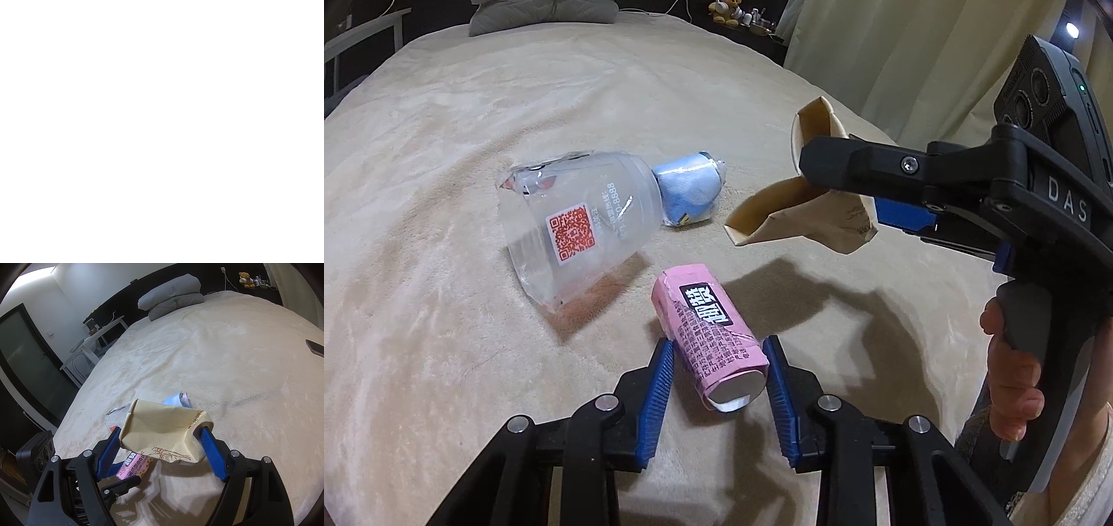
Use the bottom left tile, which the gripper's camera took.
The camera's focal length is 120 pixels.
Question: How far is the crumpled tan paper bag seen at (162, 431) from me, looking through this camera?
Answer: approx. 10.6 cm

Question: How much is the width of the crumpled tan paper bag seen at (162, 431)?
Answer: approx. 4.8 cm

